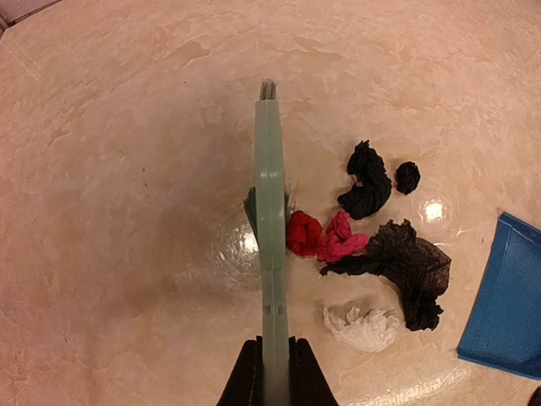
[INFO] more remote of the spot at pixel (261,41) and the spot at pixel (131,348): the spot at pixel (261,41)
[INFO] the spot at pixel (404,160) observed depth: 22.0 cm
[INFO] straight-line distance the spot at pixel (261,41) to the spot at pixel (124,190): 18.0 cm
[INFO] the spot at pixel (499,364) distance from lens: 17.4 cm
